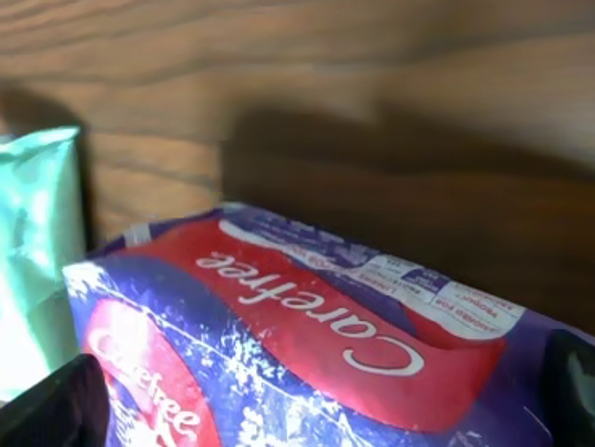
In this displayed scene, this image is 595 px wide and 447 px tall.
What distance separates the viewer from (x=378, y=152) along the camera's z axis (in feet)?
0.425

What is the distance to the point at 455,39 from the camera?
10.9 centimetres

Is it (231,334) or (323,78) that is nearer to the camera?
(231,334)

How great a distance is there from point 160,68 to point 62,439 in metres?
0.123

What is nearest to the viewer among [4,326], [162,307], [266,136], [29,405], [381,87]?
[29,405]

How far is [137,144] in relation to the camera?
0.187m

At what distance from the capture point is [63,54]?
199 mm

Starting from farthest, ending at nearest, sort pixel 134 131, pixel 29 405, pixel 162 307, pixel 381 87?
pixel 134 131, pixel 381 87, pixel 162 307, pixel 29 405

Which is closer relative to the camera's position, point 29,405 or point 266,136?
point 29,405

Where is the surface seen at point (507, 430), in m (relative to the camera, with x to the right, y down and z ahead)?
(0.030, 0.029, 0.075)

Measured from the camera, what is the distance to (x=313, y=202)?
147 mm

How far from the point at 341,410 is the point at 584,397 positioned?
0.034 meters

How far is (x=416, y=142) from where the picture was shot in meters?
0.123

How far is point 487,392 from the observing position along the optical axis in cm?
7.8

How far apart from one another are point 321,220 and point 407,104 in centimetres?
4.2

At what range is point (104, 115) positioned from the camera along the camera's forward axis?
19.4cm

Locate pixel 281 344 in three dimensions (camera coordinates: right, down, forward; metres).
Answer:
(-0.003, 0.019, 0.085)

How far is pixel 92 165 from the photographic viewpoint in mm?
210

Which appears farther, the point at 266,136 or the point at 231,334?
the point at 266,136

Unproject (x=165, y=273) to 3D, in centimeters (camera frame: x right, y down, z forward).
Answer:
(-2.5, 1.0, 10.2)

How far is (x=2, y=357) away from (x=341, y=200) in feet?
0.552

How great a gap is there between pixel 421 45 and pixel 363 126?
0.96 inches

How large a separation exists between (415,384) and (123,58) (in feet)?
0.490
